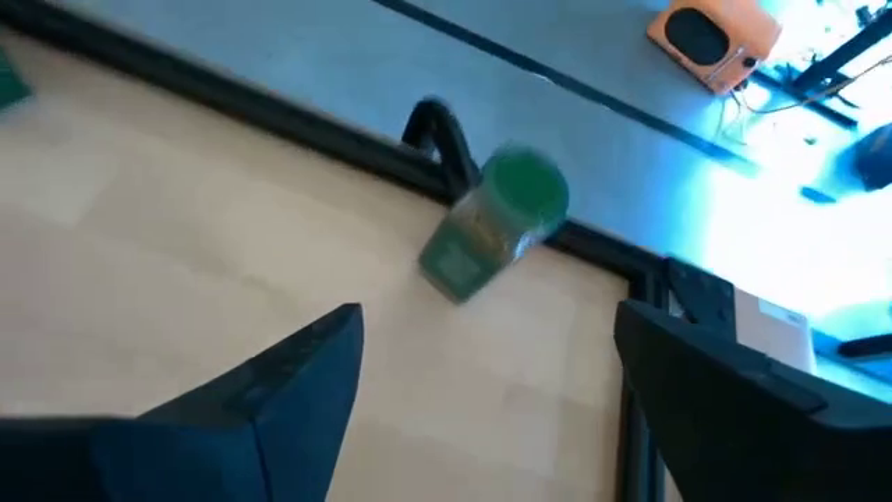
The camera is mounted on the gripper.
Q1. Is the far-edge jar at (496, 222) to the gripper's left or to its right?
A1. Right

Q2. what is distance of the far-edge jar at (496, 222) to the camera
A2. 21.3 cm

